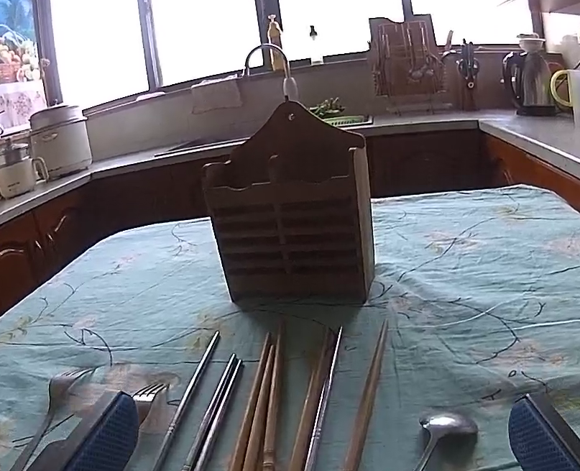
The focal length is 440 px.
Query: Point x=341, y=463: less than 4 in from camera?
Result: No
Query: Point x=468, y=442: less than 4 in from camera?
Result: No
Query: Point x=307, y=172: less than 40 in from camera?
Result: Yes
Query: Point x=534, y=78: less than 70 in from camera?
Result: Yes
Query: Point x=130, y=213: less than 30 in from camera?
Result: No
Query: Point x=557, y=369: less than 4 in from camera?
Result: No
